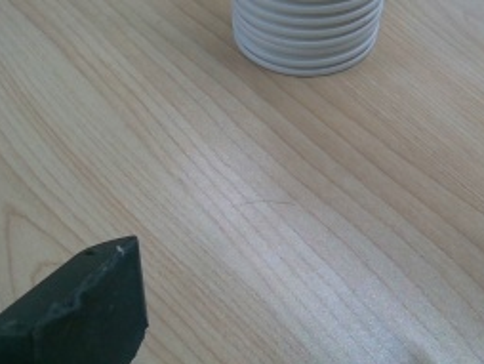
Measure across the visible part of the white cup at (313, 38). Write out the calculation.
True size ≈ 6.7 cm
Opposite edges: (235, 38), (376, 38)
Size in pixels = 376 - 235 = 141 px
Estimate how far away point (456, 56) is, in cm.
20.3
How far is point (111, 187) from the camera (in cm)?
16.2
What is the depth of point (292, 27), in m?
0.174
